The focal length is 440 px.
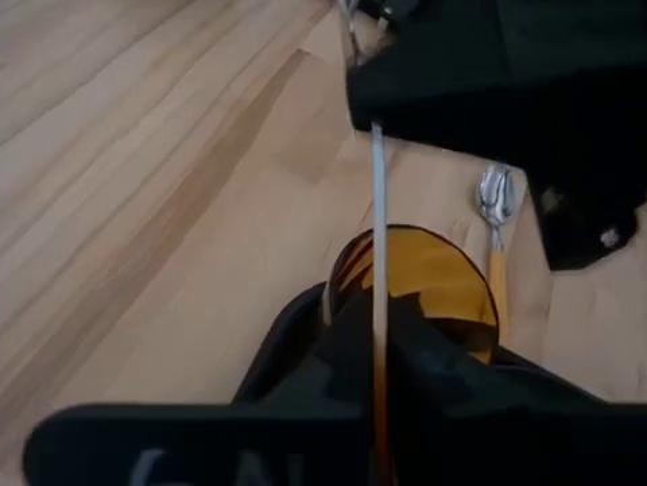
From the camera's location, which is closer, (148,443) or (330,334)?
(148,443)

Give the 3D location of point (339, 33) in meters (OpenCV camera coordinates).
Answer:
(0.018, -0.244, 0.508)

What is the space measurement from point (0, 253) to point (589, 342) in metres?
0.473

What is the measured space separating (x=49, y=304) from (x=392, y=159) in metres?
0.310

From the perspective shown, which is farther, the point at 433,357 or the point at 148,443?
the point at 433,357

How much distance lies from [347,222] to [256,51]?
0.215 metres

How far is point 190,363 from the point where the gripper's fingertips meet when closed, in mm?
216

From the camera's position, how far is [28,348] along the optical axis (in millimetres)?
268

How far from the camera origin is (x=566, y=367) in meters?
0.367

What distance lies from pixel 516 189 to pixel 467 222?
0.087 m

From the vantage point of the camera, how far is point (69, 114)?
1.173ft

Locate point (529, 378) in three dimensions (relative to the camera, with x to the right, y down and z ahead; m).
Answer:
(0.150, 0.099, 0.311)

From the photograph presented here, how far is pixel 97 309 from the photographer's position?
290 mm

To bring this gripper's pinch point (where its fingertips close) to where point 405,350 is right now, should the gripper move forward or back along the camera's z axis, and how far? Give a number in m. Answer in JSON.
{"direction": "back", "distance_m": 0.032}

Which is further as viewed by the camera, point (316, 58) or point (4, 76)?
point (316, 58)

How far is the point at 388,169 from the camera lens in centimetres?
42.1

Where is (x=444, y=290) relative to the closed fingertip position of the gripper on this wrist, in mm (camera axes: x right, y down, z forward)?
(51, 5, 121)

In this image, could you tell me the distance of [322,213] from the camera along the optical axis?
1.232 ft

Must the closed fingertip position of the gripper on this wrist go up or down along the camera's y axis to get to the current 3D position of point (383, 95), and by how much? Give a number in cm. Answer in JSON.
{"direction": "up", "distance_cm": 5.7}

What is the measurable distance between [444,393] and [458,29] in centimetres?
8.7

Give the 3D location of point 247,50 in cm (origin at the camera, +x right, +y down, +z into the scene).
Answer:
(-7.8, -19.8, 45.2)

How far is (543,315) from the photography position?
0.387 metres

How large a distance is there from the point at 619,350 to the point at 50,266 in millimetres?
475

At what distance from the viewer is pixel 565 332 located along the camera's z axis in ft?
1.260

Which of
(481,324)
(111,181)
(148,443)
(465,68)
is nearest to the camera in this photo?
(148,443)

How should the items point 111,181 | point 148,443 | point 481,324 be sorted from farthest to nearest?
point 111,181 → point 481,324 → point 148,443

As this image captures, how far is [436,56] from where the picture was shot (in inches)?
4.15
